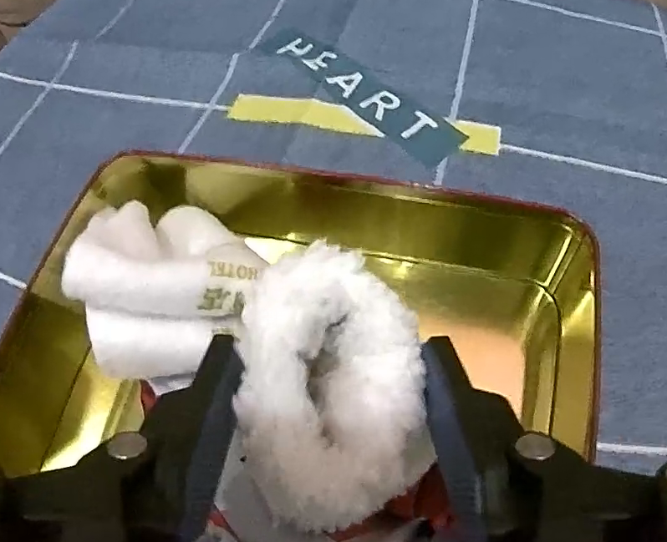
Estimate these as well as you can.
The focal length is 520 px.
- please estimate depth for the spot at (140, 211)
(in metres) Roughly is fine.
- 0.15 metres
- please estimate depth for the spot at (367, 305)
(in metres) Roughly is fine.
- 0.11 metres
- please estimate depth for the spot at (373, 220)
(in metres) Roughly is fine.
- 0.17 metres
- please estimate depth for the spot at (465, 401)
(in metres) Roughly is fine.
- 0.09 metres
